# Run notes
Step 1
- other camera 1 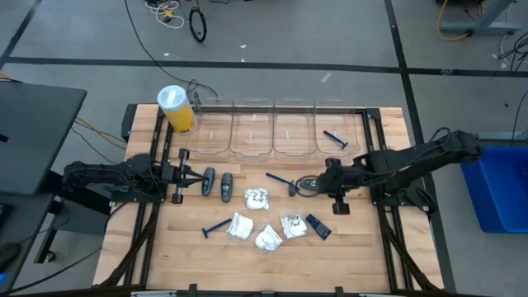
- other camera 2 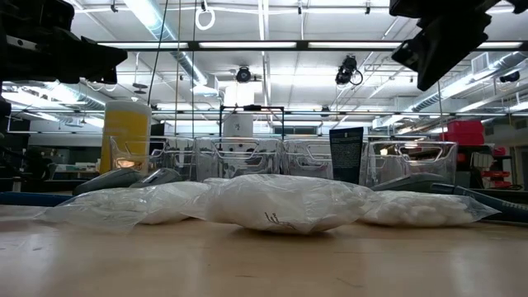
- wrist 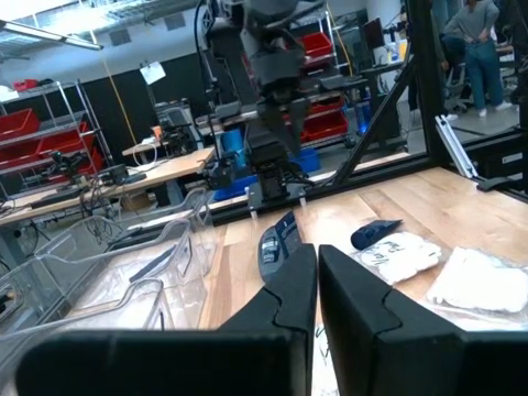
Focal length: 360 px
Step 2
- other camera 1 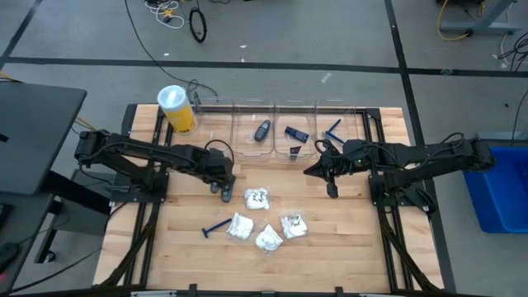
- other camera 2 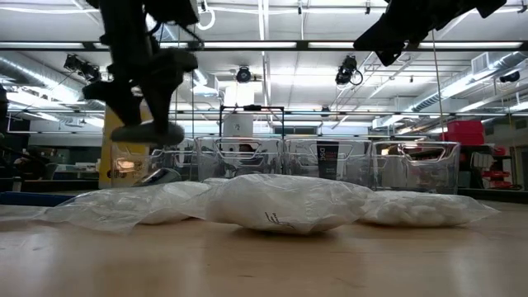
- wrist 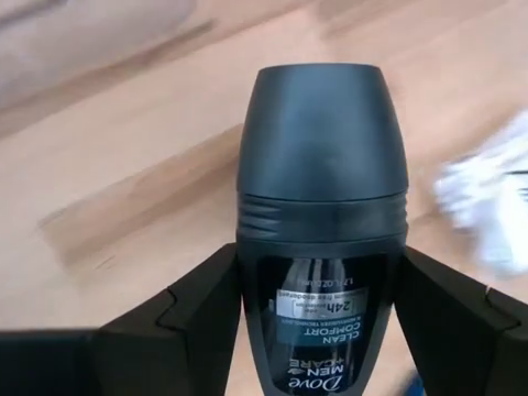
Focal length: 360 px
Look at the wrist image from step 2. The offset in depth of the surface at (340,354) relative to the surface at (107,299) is -106 millimetres.
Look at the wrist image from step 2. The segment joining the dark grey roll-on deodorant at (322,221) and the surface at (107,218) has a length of 144 millimetres.
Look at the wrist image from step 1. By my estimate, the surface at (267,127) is 492 millimetres from the camera.
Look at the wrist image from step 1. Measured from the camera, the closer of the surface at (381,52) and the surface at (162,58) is the surface at (381,52).
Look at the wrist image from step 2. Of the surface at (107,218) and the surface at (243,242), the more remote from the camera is the surface at (107,218).
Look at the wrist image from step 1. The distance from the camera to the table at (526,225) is 442 millimetres.
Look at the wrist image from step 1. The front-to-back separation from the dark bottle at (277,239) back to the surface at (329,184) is 235 millimetres.
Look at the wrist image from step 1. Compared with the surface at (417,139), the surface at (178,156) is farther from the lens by 1795 millimetres.
